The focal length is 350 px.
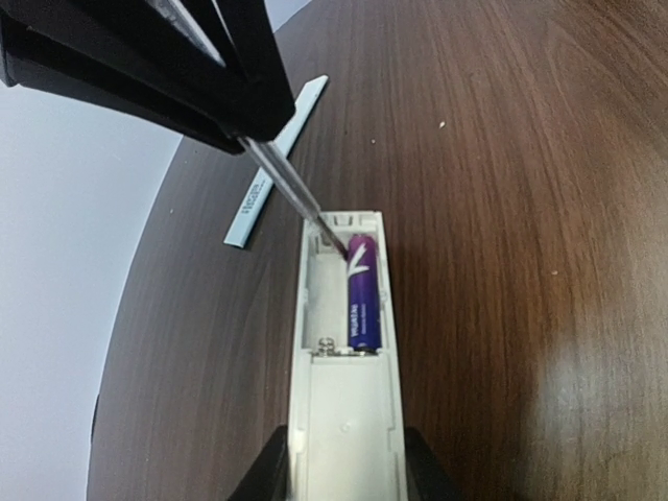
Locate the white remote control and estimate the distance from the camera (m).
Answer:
(344, 407), 0.083 m

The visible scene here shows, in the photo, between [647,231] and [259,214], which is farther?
[259,214]

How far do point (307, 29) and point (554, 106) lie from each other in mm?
372

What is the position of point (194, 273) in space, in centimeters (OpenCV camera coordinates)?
(-12.6, 1.1, 28.1)

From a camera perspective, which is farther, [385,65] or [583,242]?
[385,65]

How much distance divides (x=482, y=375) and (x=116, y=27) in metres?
0.125

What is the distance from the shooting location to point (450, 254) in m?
0.121

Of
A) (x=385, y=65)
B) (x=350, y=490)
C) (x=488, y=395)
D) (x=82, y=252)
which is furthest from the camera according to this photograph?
(x=82, y=252)

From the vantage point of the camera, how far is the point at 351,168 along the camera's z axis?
183mm

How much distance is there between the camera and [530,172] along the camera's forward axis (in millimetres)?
109

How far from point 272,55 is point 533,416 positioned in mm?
120

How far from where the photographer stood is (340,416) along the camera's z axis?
8.2 centimetres

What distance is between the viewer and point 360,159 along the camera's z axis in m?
0.181

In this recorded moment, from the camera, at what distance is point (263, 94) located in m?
0.082

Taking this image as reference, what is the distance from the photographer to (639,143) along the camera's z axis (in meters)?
0.083

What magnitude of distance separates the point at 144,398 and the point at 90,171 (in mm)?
469

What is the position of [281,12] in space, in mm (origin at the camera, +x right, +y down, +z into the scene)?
(-105, -426, 493)

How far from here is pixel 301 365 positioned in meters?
0.092
